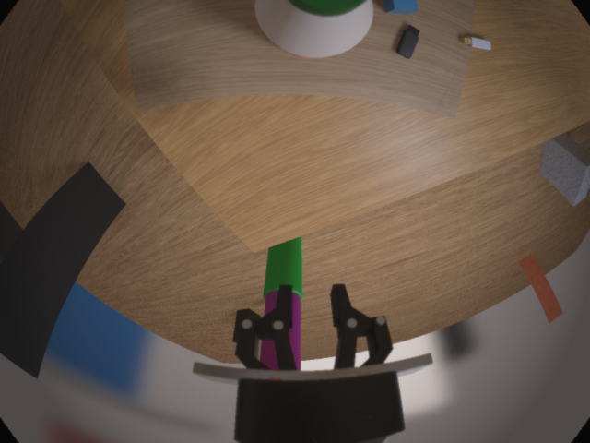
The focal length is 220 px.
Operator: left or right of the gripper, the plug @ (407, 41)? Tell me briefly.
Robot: Hmm, right.
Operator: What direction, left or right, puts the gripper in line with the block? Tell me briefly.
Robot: right
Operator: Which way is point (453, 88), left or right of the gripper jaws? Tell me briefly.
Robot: Right!
